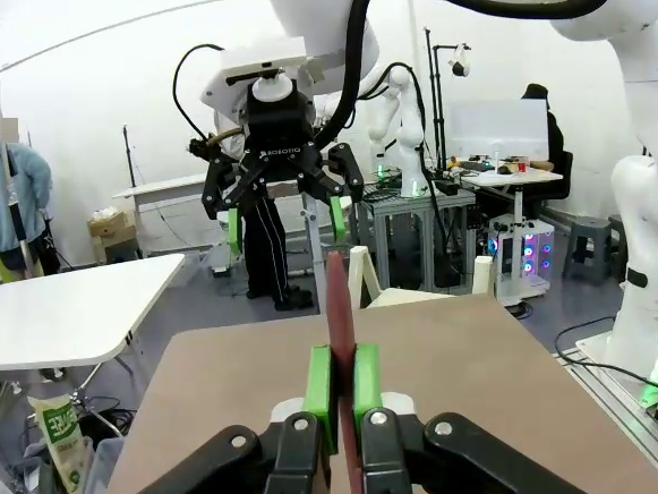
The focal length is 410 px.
> Tell me the distance from the viewpoint to the point at <441, 30>.
A) 5.74 meters B) 3.58 meters
B
> Tell me the distance between the camera and the point at <434, 201>.
A) 2.20 meters B) 4.84 meters
A
> Estimate the camera's range to the point at <283, 363>.
A) 0.25 meters B) 0.60 meters C) 0.93 meters D) 0.39 meters
B
> What depth would a depth sensor at the camera report for the point at <556, 207>?
A) 5.79 meters B) 3.73 meters
B
> Which is closest to the camera between the point at <197, 187> and the point at <95, 408>?
A) the point at <95, 408> B) the point at <197, 187>
A
> How long would a straight line from the point at <441, 30> to the point at <197, 187> be?
A) 2.77 meters B) 3.94 meters
A
> How far into the scene is the point at <382, 226>, counting from the camera?
A) 4.65 meters B) 2.24 meters
B
